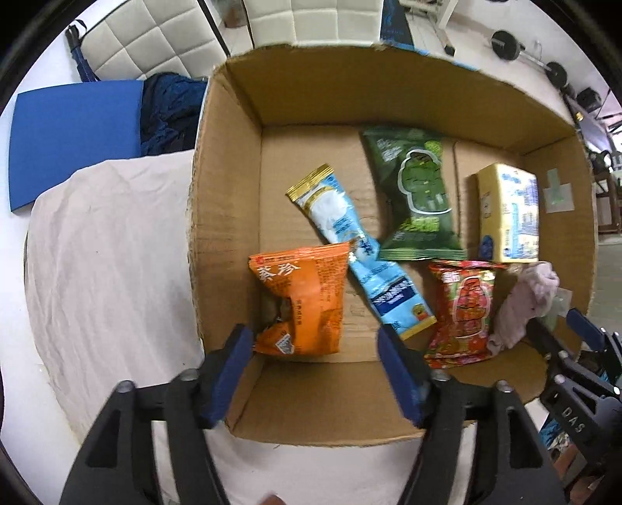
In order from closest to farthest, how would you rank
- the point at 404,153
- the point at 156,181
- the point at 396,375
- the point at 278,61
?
the point at 396,375
the point at 278,61
the point at 404,153
the point at 156,181

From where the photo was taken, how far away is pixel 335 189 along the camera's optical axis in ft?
0.611

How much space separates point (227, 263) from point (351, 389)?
0.138 m

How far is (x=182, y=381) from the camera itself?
0.065 m

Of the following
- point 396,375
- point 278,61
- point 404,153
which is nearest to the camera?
point 396,375

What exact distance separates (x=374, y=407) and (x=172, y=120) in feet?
2.383

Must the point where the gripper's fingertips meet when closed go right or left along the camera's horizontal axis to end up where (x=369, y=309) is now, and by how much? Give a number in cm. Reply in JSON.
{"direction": "right", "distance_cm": 5.1}

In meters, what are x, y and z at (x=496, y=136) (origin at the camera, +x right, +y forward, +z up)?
(0.200, 0.173, 0.136)

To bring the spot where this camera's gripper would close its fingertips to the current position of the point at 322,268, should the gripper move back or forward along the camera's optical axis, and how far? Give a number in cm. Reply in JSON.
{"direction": "forward", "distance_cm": 4.5}

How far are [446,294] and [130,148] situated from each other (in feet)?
2.426

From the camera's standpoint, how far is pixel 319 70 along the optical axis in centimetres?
12.5

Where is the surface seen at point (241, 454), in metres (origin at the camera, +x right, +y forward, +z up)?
(-0.096, 0.226, -0.257)

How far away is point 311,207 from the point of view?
19.4 cm

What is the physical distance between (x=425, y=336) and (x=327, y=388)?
0.348 ft

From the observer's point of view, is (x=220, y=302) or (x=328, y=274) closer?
(x=220, y=302)

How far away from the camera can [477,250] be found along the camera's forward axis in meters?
0.200

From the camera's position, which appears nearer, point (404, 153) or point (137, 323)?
point (404, 153)

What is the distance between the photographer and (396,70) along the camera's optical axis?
0.387 feet

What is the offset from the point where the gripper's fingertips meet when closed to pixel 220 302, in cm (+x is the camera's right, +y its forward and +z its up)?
(-5.7, 0.6, 1.0)

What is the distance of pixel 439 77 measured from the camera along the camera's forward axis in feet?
0.376

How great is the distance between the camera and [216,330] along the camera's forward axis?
129 millimetres

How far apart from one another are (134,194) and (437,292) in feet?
1.133

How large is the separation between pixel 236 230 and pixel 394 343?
12.8 centimetres

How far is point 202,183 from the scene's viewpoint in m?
0.117

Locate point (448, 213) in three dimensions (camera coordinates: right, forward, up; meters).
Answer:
(0.107, 0.164, 0.038)

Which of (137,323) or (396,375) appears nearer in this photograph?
(396,375)

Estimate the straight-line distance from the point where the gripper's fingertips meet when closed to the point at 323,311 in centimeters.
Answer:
4.2
